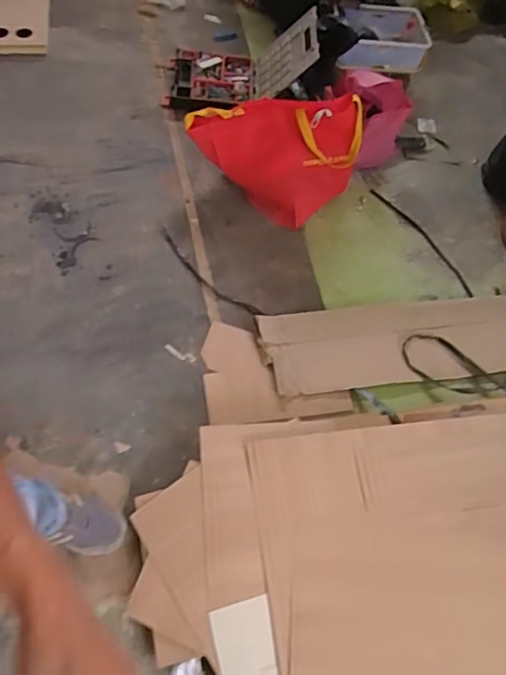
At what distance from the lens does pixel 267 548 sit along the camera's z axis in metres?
1.222

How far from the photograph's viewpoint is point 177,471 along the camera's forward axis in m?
1.350

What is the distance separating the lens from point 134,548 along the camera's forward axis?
4.103 feet

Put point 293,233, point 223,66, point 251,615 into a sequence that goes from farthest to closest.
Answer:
point 223,66, point 293,233, point 251,615

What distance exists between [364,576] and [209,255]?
0.916 m

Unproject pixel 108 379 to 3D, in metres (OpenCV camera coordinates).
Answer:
(-0.367, 0.102, 1.421)

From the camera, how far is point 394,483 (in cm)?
130.9

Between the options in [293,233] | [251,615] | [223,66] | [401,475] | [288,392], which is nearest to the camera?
[251,615]

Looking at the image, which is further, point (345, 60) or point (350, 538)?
point (345, 60)

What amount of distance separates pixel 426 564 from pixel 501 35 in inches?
76.86

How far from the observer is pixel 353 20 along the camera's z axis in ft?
5.986

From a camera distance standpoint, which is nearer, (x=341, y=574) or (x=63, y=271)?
(x=341, y=574)

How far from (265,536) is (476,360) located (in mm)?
772

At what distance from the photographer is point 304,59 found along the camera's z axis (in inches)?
65.95

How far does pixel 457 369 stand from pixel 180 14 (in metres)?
1.649

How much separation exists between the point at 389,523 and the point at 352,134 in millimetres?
1016

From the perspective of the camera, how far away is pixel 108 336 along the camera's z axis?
148.4 centimetres

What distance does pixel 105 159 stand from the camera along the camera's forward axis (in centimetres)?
172.8

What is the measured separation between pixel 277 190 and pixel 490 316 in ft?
2.373

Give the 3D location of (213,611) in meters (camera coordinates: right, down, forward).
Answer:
(-0.080, 0.549, 1.187)

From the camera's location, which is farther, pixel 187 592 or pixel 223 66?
pixel 223 66

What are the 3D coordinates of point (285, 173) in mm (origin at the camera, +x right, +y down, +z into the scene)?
(96, -493, 1630)

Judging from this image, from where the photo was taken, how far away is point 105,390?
1409 mm
